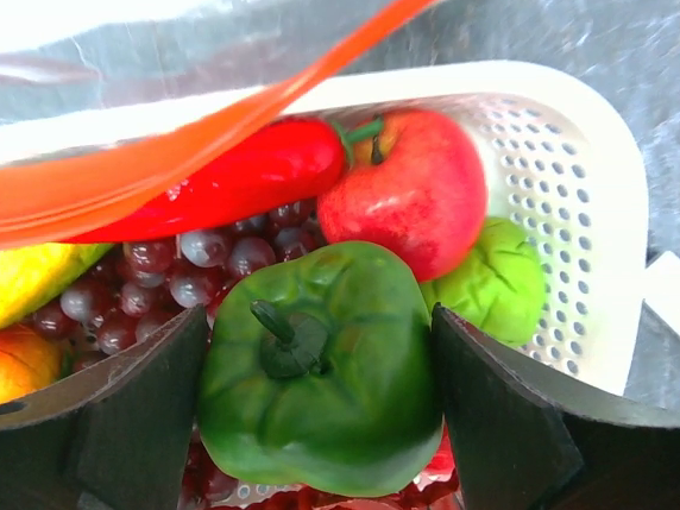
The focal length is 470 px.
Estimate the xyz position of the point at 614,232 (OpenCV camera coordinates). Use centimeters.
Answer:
(11.5, -0.9, 19.8)

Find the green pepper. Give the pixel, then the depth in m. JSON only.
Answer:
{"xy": [321, 369], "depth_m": 0.126}

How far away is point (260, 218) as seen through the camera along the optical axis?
0.200 meters

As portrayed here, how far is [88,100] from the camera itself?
0.226 m

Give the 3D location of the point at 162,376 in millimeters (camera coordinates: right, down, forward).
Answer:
(-41, 28, 105)

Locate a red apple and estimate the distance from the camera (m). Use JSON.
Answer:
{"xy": [404, 189], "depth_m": 0.184}

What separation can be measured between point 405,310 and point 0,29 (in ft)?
0.745

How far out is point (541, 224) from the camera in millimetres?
239

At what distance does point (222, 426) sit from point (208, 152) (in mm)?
91

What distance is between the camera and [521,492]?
0.275 ft

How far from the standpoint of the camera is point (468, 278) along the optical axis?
0.717ft

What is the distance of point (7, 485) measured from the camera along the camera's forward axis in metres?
0.054

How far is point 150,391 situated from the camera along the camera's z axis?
9.8 centimetres

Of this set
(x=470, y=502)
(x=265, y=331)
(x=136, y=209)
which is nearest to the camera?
(x=470, y=502)

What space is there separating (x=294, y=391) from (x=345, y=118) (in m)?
0.111

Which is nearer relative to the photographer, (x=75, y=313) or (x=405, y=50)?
(x=75, y=313)

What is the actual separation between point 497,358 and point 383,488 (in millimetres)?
47

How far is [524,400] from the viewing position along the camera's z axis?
0.265ft

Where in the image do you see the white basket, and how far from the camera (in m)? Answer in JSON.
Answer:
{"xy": [565, 172], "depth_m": 0.208}

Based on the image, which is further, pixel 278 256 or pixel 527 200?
pixel 527 200
